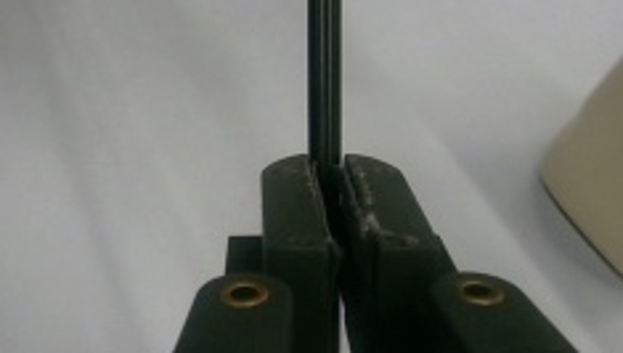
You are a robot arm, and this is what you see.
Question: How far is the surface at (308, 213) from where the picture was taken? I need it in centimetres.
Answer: 9.3 centimetres

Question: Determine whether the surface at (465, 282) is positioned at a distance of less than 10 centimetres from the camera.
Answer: yes

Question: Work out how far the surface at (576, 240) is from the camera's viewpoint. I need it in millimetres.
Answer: 262 millimetres

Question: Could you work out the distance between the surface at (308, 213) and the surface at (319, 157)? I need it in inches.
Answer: 0.8 inches

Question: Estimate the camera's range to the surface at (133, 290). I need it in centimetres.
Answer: 21.0 centimetres

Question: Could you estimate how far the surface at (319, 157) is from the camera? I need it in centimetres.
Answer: 11.0 centimetres

